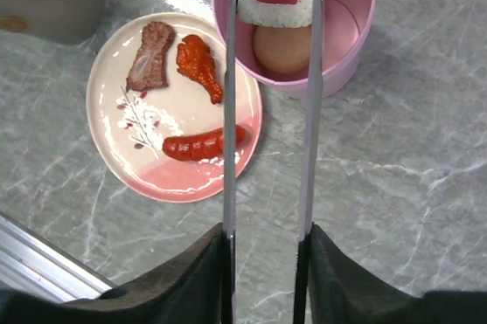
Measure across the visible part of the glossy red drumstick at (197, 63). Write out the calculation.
Real size ≈ 5.6 cm
Edge pixels: (179, 44), (219, 85)
Apparent size = √((219 - 179)² + (85 - 44)²) = 57 px
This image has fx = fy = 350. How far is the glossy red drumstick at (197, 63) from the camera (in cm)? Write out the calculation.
Distance from the camera = focal length × real size / apparent size = 350 × 5.6 / 57 = 34.4 cm
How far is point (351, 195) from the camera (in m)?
0.384
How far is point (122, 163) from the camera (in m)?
0.412
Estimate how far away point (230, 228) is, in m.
0.140
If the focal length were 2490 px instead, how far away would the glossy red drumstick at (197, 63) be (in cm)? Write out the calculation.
Distance from the camera = focal length × real size / apparent size = 2490 × 5.6 / 57 = 244.6 cm
